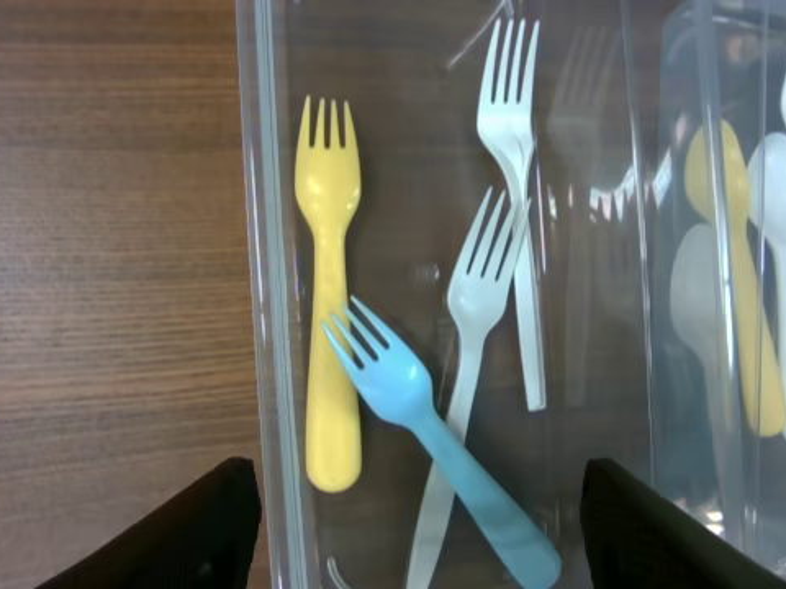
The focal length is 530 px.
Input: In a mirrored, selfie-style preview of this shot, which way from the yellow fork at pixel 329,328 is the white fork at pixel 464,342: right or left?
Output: left
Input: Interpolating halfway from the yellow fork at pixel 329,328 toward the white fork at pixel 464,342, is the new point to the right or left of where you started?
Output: right
